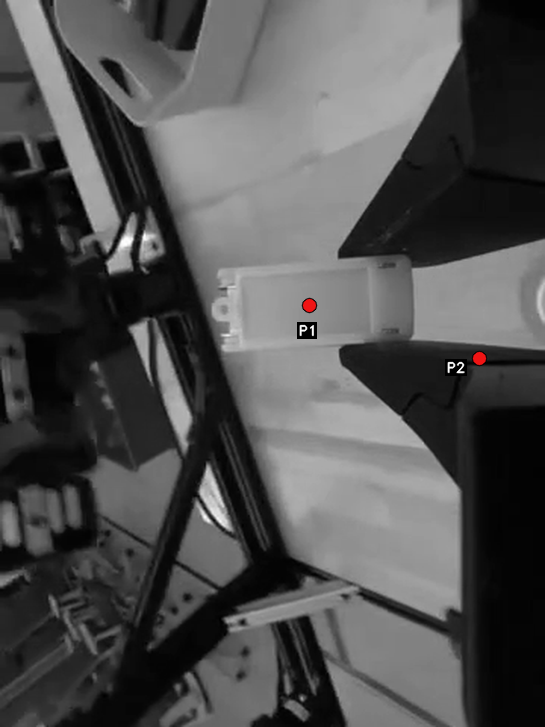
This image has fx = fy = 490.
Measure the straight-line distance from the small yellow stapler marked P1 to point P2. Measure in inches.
1.5

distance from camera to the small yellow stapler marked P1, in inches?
3.7

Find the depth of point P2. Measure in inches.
2.5

